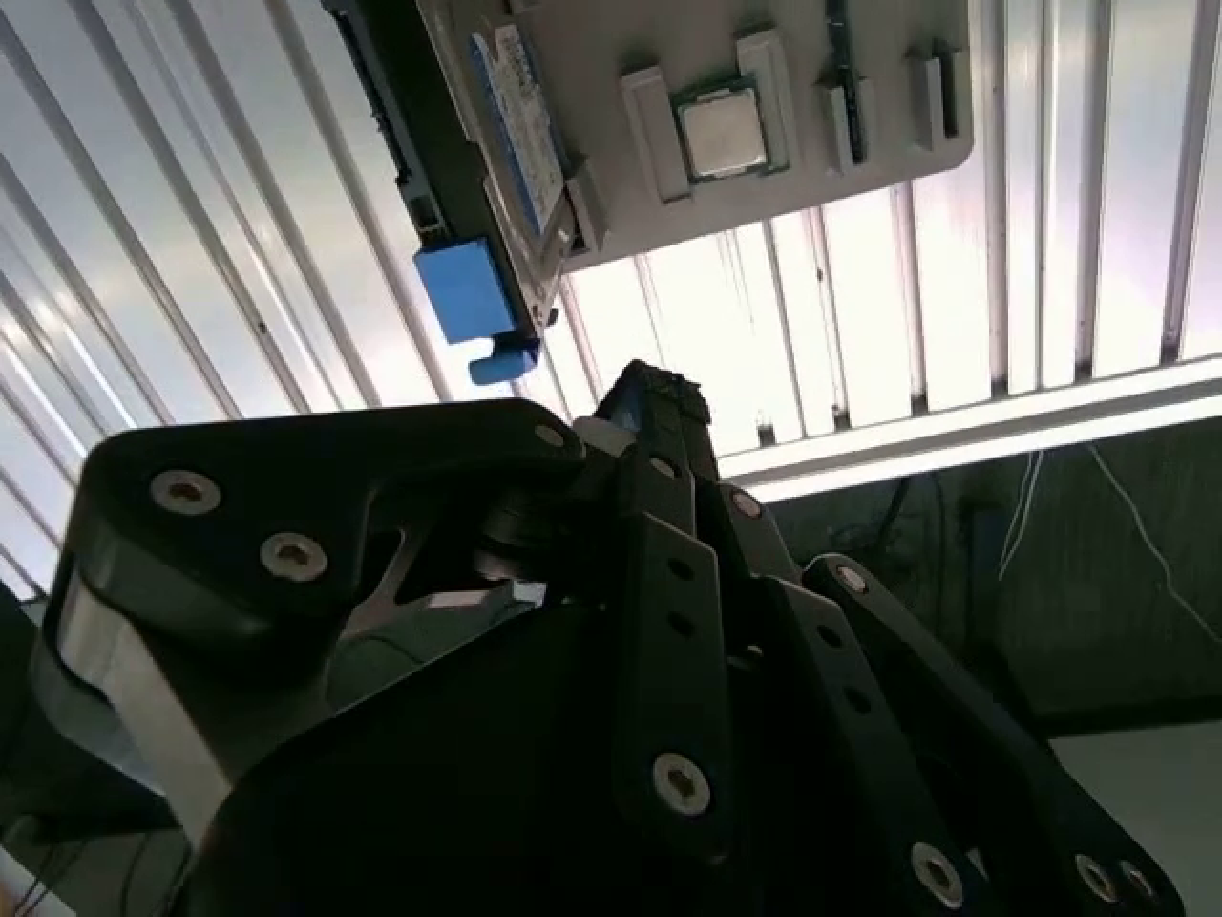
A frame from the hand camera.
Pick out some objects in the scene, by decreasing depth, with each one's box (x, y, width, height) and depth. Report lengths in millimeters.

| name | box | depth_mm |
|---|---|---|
| silver CPU chip | [678, 88, 90, 92] | 312 |
| black device with blue latch | [327, 0, 257, 384] | 186 |

